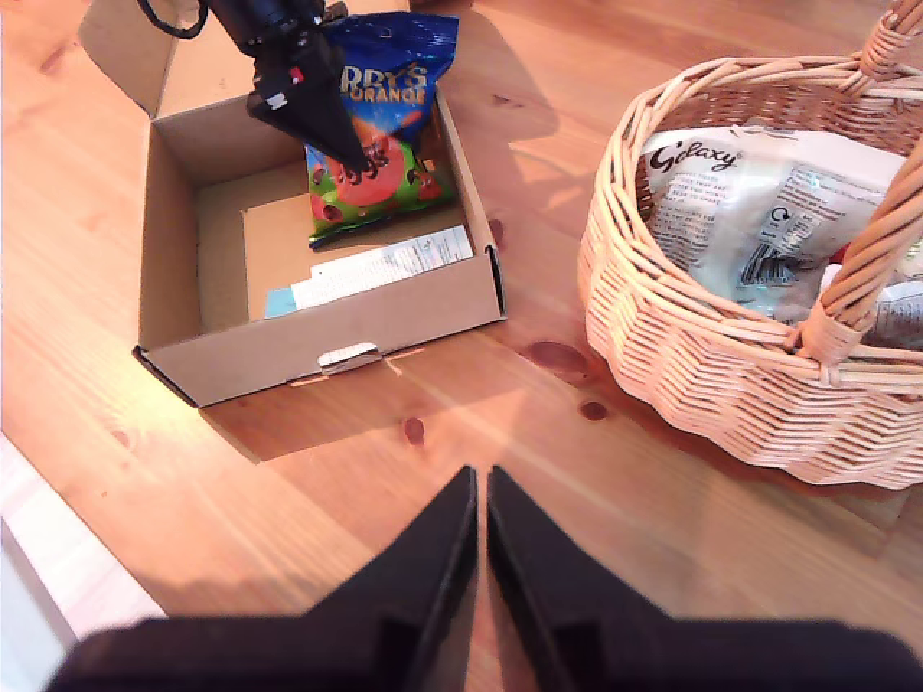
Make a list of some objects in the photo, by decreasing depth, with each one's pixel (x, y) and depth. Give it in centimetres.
- brown cardboard box: [227, 211]; 48.6 cm
- white Galaxy chocolate bag: [756, 215]; 29.4 cm
- wicker basket: [818, 404]; 24.1 cm

